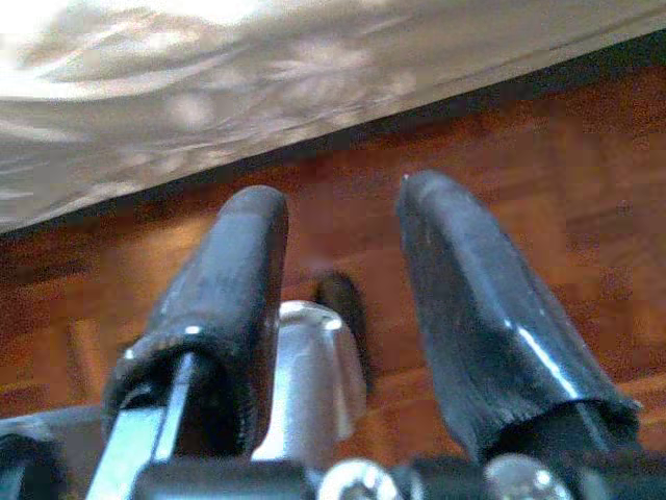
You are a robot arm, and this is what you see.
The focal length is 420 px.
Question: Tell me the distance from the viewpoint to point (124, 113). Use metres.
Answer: ~0.344 m.

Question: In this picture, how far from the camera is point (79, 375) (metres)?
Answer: ~0.737 m.

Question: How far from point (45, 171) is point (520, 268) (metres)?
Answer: ~0.459 m.

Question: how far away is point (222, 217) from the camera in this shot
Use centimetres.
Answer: ~7.3 cm.

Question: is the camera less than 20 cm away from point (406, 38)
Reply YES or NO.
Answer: NO.

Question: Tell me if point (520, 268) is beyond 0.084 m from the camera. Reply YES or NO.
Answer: NO.

